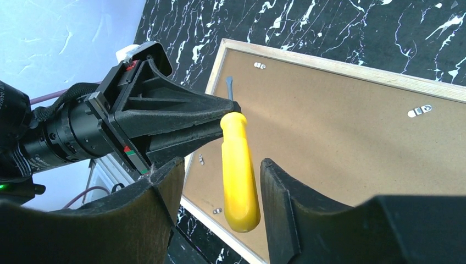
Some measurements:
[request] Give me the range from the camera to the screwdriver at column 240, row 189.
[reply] From the viewpoint of this photo, the screwdriver at column 240, row 189 is 12.5 cm away.
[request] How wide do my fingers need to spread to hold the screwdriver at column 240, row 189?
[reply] The estimated width of the screwdriver at column 240, row 189 is 1.7 cm.
